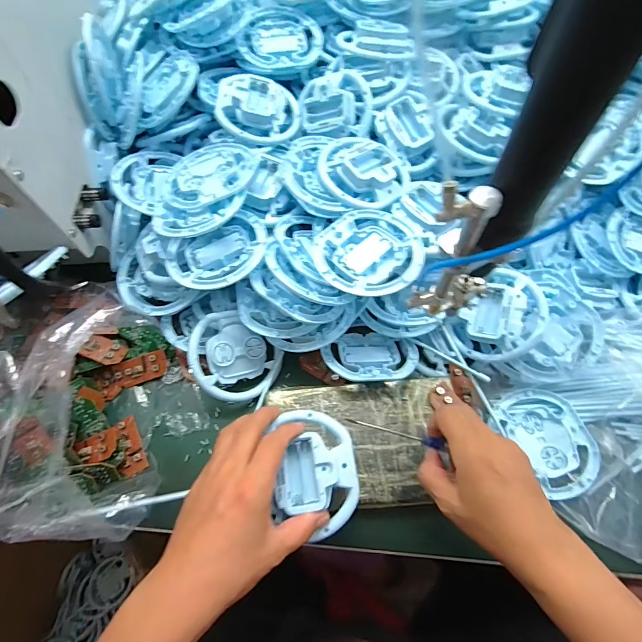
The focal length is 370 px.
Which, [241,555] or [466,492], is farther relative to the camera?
[466,492]

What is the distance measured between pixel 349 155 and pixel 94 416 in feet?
1.284

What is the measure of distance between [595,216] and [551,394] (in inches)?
9.59

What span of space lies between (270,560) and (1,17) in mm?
492

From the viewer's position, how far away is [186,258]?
0.392 meters

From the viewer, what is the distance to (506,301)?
0.394m

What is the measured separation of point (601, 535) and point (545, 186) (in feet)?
1.132

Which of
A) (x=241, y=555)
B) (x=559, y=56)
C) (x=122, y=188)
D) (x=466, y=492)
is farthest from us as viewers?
(x=122, y=188)

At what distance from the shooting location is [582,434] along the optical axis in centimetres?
38.6

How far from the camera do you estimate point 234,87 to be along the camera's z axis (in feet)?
1.415

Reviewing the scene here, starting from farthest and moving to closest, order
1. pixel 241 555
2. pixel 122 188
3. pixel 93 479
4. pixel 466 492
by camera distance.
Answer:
pixel 122 188 → pixel 93 479 → pixel 466 492 → pixel 241 555

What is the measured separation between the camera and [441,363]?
0.432 metres

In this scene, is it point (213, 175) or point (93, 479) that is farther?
point (213, 175)

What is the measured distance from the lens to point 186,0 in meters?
0.450

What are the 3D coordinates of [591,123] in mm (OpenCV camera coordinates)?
(124, -91, 172)

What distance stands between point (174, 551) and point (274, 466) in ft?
0.276

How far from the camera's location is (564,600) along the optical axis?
245mm

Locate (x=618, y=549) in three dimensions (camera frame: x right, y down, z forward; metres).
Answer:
(0.281, 0.215, 0.352)

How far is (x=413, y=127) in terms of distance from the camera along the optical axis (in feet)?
1.458

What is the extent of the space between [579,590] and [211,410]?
348 millimetres

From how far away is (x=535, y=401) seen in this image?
405mm

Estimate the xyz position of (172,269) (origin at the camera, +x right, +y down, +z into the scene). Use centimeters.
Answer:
(-15.1, -5.2, 38.0)
